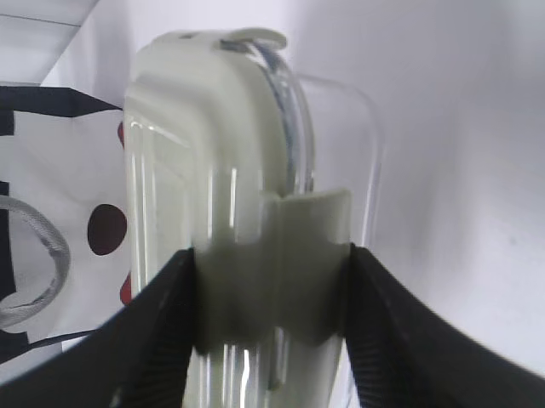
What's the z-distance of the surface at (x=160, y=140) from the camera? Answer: 12.8 centimetres
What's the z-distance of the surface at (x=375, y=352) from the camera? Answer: 8.5 centimetres
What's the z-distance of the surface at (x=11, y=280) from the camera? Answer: 34.9 centimetres
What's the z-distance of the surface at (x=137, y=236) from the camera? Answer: 15.5 centimetres
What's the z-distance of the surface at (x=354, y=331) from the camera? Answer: 10.2 centimetres
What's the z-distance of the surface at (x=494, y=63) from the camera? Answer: 13.8 centimetres
